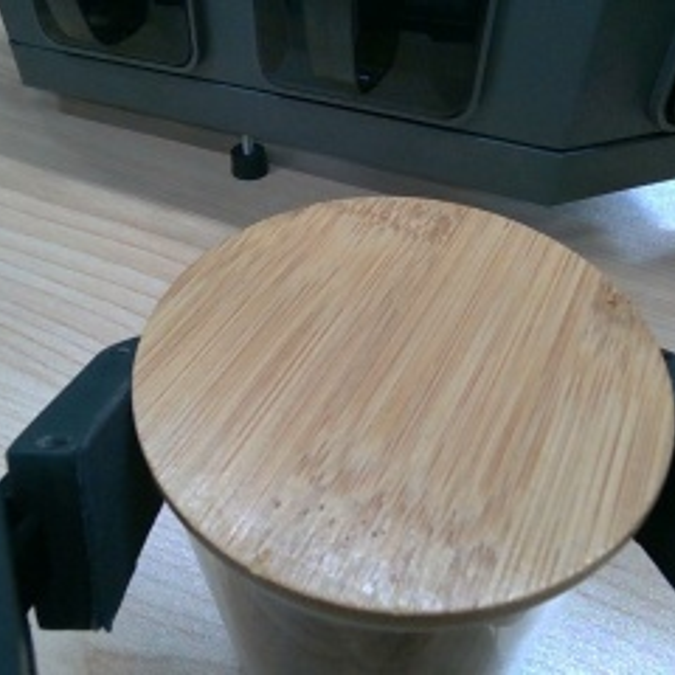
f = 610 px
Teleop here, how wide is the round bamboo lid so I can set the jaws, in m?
~0.054 metres
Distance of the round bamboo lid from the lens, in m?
~0.061 metres
